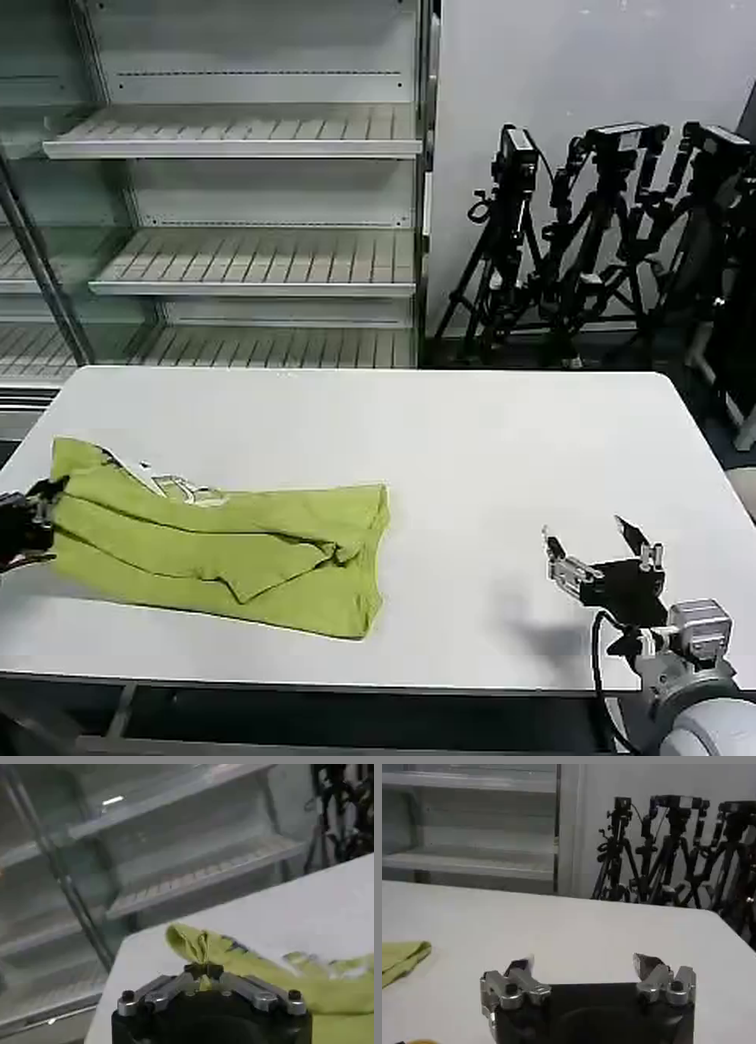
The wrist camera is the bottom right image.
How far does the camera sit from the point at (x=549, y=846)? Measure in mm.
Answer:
Close to 1460mm.
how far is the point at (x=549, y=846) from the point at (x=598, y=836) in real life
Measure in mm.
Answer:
Estimated: 327mm.
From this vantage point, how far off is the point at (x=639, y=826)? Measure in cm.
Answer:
The camera is 152.0cm from the point at (x=639, y=826).
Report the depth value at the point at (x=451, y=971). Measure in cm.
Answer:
About 37.1cm.
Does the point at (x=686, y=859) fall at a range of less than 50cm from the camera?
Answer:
No
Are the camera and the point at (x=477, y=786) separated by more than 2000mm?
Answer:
No
